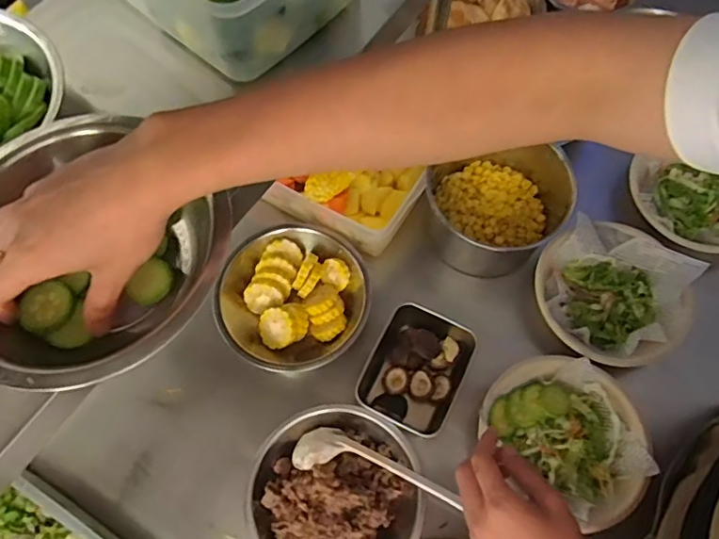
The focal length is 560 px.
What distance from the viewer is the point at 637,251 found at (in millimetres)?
714

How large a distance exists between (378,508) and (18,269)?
16.85 inches

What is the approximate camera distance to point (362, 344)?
79.2 centimetres

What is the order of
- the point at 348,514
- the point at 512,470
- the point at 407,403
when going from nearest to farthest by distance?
the point at 512,470 → the point at 348,514 → the point at 407,403

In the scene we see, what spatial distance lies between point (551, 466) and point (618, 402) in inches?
4.18

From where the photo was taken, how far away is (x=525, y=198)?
2.405ft

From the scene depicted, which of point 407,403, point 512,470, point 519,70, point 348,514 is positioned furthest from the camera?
point 407,403

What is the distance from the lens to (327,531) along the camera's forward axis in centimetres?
58.6

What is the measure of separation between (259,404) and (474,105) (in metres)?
0.544

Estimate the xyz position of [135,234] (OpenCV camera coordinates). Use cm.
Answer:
(-13.5, -2.1, 33.6)

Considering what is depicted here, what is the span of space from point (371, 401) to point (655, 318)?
14.25 inches

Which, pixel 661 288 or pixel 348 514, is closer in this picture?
pixel 348 514

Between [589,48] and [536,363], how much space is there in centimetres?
44.3

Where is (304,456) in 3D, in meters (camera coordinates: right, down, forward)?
(-0.058, 0.197, 0.591)

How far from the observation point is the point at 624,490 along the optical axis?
0.596 meters

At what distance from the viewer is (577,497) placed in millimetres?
613

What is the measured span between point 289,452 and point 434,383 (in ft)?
0.611

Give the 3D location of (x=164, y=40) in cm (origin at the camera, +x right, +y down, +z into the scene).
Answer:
(-17.8, -20.8, 51.0)

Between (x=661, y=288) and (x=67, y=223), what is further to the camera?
(x=661, y=288)

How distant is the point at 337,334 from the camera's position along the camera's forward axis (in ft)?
2.238

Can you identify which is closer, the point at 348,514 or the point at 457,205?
the point at 348,514

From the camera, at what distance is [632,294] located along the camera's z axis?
27.31 inches

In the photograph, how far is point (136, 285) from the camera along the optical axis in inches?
15.94
